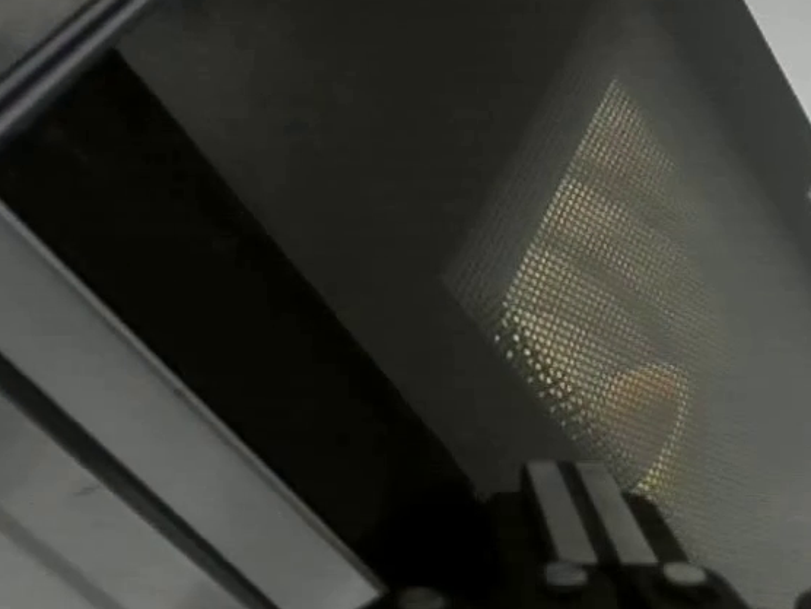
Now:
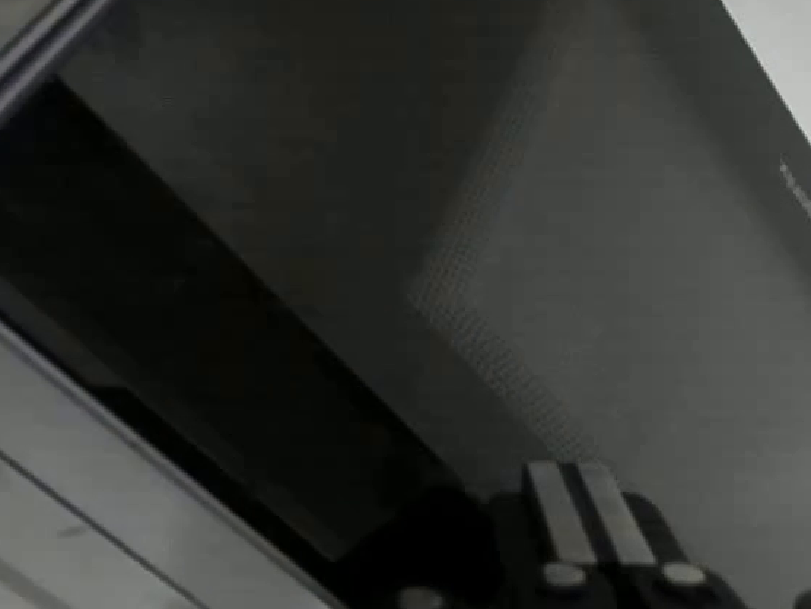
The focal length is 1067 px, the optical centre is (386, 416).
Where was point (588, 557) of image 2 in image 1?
on the gripper
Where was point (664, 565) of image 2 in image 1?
on the gripper
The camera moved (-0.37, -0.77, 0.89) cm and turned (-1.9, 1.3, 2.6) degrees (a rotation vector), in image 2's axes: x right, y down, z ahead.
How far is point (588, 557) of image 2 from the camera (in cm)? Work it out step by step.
Match in image 1: it moves with the camera, so can't triangulate
Depth by eye: about 13.8 cm
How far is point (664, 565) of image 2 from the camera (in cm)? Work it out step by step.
Match in image 1: it moves with the camera, so can't triangulate
Depth by eye: about 13.6 cm
